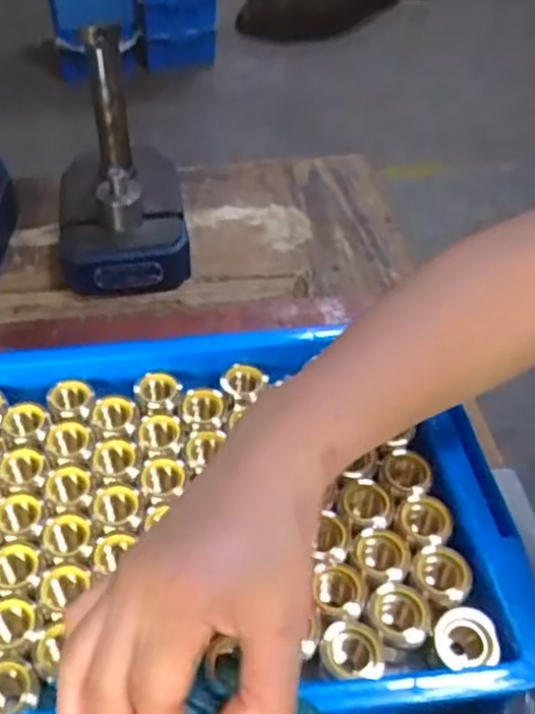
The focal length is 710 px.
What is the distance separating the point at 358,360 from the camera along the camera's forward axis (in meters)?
0.321

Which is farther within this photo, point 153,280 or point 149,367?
point 153,280

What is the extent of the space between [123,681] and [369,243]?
0.579 m

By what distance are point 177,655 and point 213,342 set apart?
25.0cm

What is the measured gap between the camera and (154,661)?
241 millimetres

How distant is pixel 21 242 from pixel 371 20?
1.891 meters

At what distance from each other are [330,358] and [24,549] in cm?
19.6

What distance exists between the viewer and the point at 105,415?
0.441 metres

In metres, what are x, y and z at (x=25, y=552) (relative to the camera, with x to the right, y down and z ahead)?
(-0.132, 0.107, 0.373)

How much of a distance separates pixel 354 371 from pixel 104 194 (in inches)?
17.41

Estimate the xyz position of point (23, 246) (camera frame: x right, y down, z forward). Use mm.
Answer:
(-256, -116, 728)

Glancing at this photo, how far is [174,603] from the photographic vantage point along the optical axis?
241 mm

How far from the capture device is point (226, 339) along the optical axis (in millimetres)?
463

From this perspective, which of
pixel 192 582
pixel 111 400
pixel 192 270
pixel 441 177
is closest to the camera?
pixel 192 582

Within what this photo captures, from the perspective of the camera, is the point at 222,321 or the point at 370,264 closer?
the point at 222,321

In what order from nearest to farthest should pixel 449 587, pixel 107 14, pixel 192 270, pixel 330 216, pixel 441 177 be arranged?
pixel 449 587
pixel 107 14
pixel 192 270
pixel 330 216
pixel 441 177

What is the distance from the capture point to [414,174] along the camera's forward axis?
5.943ft

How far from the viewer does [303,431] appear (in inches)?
11.49

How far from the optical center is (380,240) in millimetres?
759

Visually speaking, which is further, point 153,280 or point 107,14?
point 153,280

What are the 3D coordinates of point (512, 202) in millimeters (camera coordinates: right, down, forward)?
(633, -400, 1928)

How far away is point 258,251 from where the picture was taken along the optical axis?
730mm
